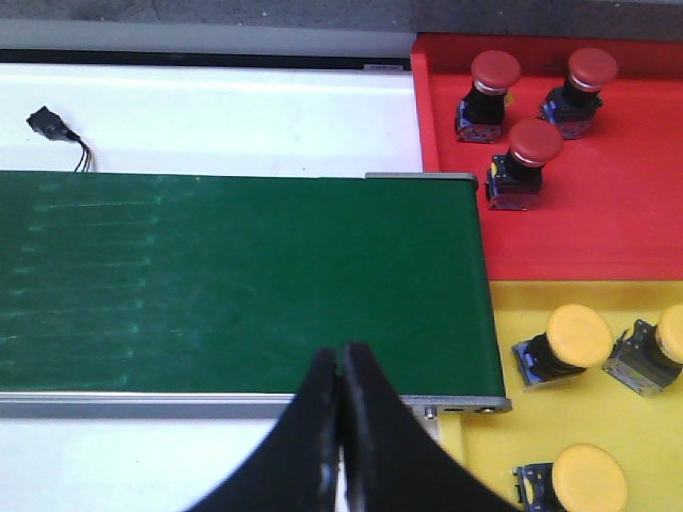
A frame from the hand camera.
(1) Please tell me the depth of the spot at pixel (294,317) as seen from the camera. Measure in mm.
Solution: 316 mm
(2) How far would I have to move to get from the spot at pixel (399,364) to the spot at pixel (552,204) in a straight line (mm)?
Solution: 220 mm
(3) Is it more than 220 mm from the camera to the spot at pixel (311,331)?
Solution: yes
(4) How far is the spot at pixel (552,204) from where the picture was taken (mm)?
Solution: 438 mm
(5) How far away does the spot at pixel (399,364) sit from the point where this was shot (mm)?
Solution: 305 mm
